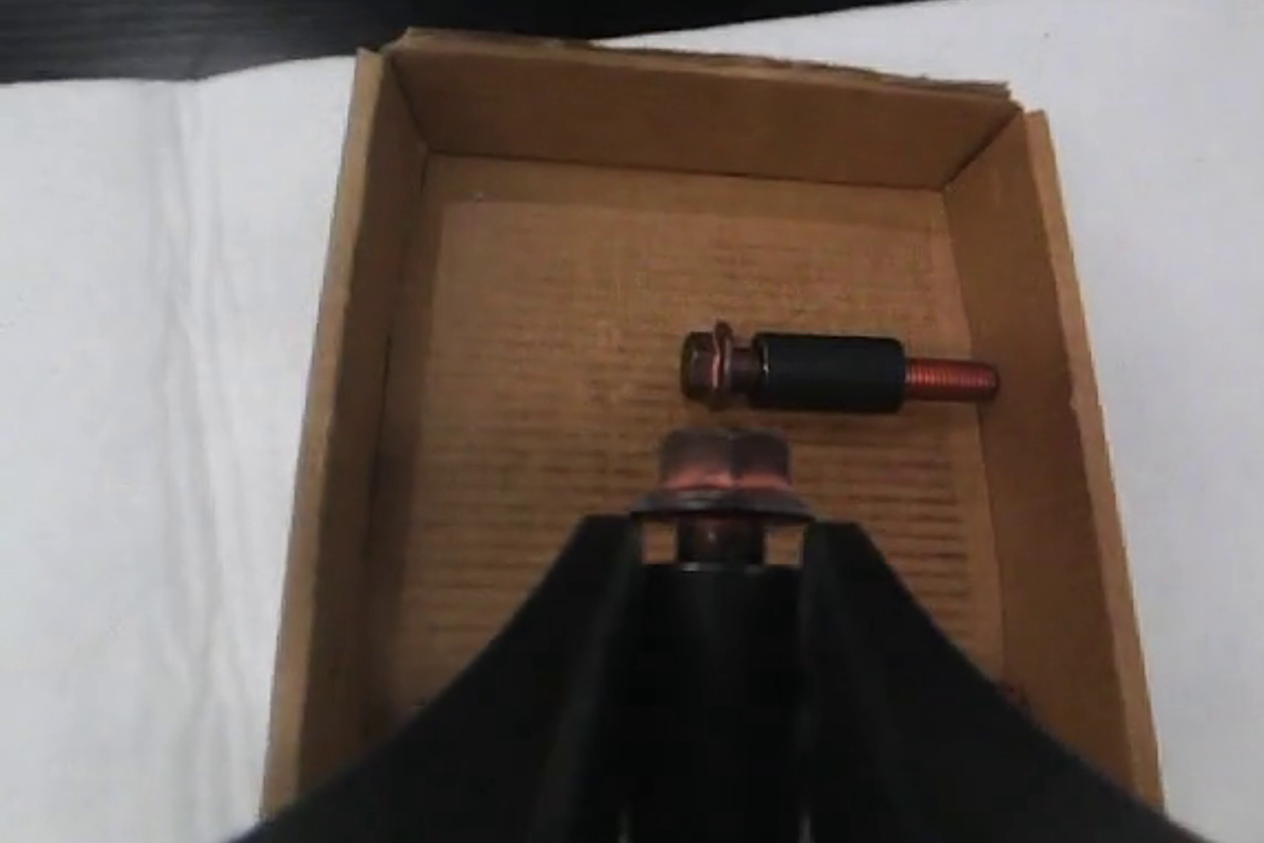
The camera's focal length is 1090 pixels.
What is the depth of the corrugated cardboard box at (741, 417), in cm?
21.7
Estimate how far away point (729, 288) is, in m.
0.274
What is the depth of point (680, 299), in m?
0.270
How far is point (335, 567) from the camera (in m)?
0.204
